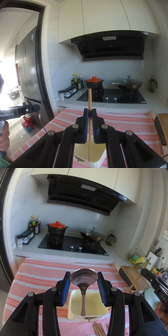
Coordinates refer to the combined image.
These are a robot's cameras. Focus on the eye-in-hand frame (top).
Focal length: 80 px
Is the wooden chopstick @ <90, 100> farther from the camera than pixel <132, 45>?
Nope.
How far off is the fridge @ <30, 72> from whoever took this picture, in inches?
36.6 in.
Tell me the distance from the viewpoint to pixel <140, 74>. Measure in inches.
37.1 in.
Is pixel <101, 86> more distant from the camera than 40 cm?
Yep.
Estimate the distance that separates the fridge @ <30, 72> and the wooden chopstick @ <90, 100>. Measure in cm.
112.3 cm.
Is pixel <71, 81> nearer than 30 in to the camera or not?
Nope.
